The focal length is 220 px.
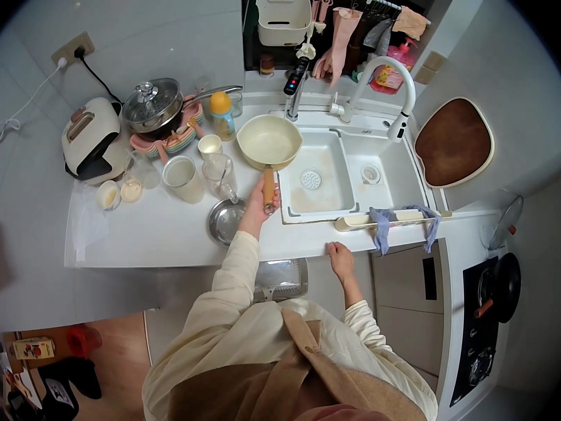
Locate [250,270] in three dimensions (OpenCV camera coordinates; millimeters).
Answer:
(-62, 122, 429)

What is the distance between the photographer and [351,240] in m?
0.628

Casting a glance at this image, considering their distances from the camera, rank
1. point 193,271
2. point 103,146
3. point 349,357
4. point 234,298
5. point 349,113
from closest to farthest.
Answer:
point 349,357, point 234,298, point 103,146, point 349,113, point 193,271

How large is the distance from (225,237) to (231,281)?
216 millimetres

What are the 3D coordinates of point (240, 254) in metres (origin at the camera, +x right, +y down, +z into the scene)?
(-0.082, 0.089, 0.432)

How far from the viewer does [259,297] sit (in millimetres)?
663

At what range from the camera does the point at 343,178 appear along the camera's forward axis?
0.815m

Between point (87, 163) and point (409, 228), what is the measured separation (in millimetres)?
1084

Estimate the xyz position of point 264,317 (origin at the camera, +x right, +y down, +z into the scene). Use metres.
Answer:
(-0.025, 0.171, 0.315)

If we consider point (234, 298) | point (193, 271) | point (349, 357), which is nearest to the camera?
point (349, 357)

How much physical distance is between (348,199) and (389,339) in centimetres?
118.4

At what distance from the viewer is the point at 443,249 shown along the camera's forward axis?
0.684 metres

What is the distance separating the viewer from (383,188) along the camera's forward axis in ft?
3.087

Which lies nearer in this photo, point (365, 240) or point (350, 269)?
point (350, 269)

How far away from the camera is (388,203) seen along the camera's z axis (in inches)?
35.46

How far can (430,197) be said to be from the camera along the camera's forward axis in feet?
2.369

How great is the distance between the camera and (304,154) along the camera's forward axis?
0.832m

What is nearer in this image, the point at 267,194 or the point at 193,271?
the point at 267,194

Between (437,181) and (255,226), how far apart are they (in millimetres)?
726

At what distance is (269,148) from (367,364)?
0.644 meters

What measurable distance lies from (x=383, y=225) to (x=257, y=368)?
1.715 feet

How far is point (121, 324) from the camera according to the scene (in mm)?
997

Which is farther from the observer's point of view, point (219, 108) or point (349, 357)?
point (219, 108)
